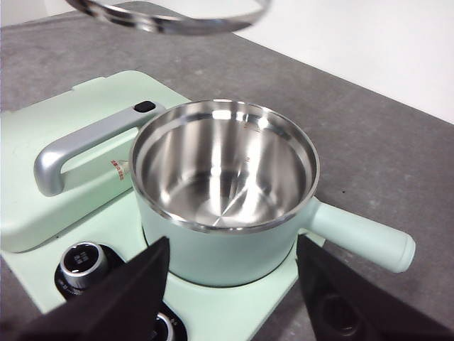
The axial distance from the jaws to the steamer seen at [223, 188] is 21.0 cm.
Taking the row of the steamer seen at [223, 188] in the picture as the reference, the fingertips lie below it.
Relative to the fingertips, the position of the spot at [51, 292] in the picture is lower.
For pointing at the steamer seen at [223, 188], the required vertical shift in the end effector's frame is down.
